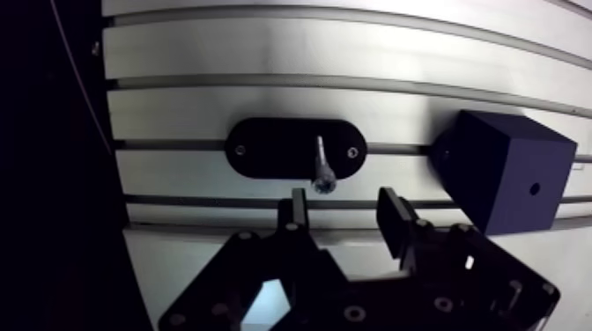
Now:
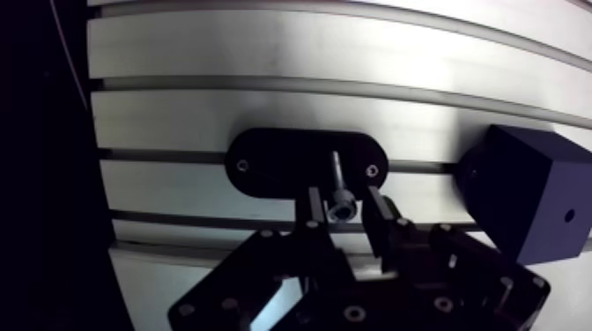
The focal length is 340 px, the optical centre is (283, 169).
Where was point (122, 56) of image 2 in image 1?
[134, 60]
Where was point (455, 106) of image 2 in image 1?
[426, 94]
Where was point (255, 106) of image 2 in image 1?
[249, 100]
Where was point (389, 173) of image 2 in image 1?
[368, 155]
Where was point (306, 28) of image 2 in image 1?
[291, 32]
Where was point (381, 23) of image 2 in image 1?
[356, 24]
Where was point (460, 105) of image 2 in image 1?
[431, 93]
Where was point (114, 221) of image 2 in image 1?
[127, 205]
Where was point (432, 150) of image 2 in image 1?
[407, 133]
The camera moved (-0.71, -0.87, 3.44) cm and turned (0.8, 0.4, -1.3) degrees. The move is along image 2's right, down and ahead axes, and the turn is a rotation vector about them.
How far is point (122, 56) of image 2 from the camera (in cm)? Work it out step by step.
In image 1: (134, 60)
Lens distortion: too large to triangulate
Estimated depth ≈ 19.1 cm
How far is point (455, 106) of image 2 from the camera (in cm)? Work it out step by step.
In image 1: (426, 94)
Lens distortion: too large to triangulate
Estimated depth ≈ 20.7 cm
